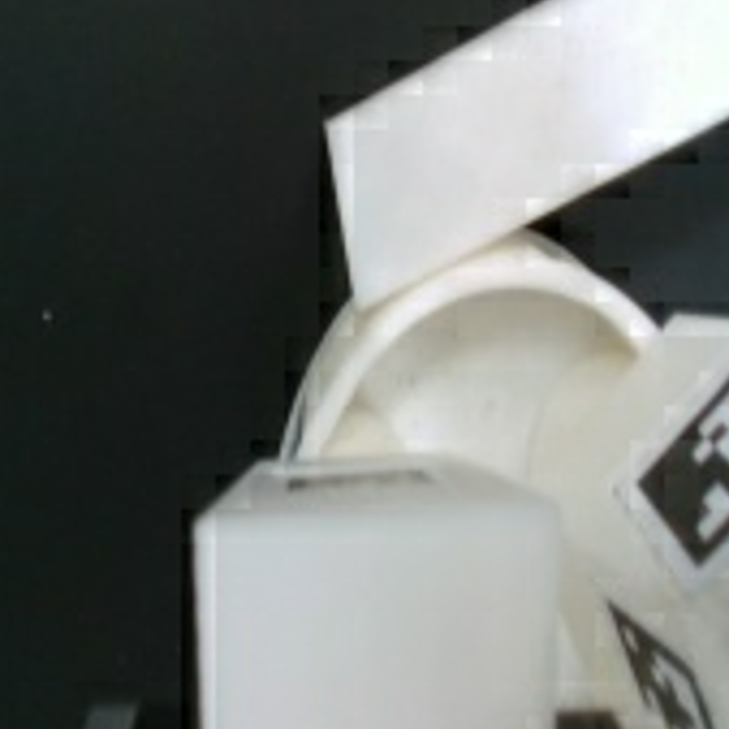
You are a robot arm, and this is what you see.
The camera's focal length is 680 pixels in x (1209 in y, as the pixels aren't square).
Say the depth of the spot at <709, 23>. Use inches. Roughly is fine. 5 inches
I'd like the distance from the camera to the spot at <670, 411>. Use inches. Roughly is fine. 5 inches
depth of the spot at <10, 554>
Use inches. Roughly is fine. 6 inches
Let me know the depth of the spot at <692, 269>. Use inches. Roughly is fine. 6 inches
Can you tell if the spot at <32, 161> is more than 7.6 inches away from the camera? no
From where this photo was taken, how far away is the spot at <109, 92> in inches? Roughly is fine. 6 inches
